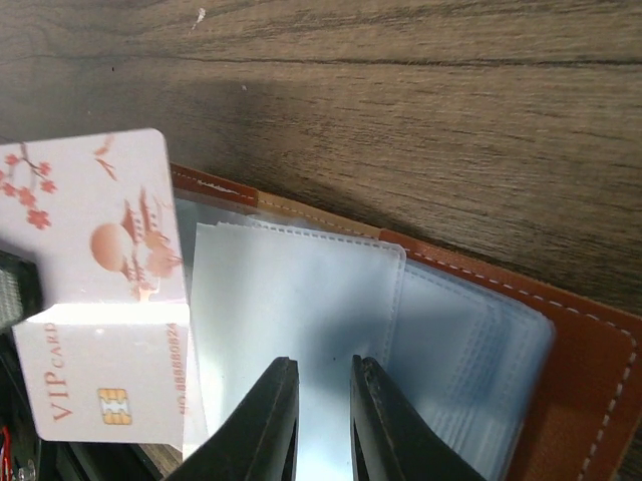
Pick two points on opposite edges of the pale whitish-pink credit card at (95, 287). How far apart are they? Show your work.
Actual size ≈ 8.5 cm
Edges: (75, 138), (116, 441)
Apparent size = √((116 - 75)² + (441 - 138)²) = 306 px
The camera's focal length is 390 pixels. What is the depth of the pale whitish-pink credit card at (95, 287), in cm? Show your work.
Depth = focal length · actual size / apparent size = 390 · 8.5 / 306 = 10.8 cm
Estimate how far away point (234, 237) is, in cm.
12.3
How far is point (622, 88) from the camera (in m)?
0.069
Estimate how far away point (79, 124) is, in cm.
22.9
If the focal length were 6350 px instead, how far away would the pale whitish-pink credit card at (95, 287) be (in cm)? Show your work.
Depth = focal length · actual size / apparent size = 6350 · 8.5 / 306 = 176.4 cm
